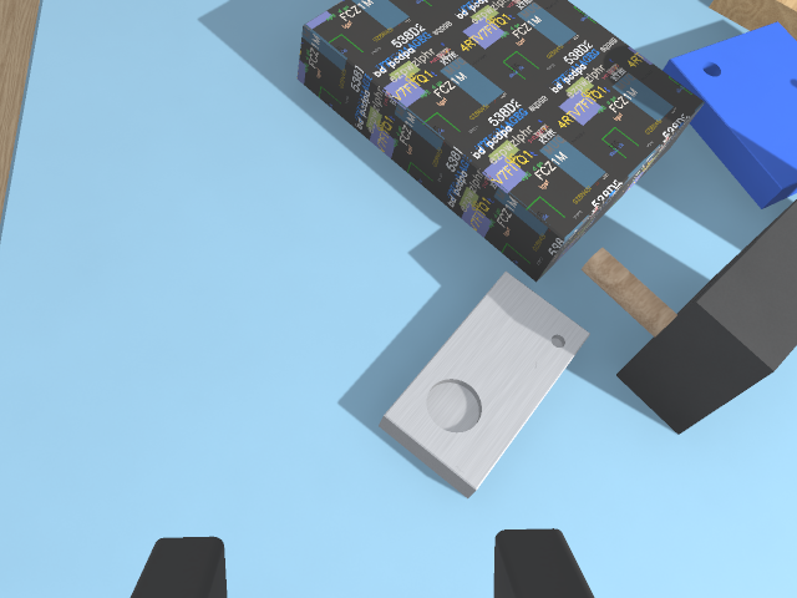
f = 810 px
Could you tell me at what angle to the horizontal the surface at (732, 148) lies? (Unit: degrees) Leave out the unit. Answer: 90
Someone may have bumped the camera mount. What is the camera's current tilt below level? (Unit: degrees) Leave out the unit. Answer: 60
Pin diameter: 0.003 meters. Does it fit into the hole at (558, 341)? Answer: yes
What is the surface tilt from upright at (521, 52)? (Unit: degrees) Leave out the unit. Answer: 90
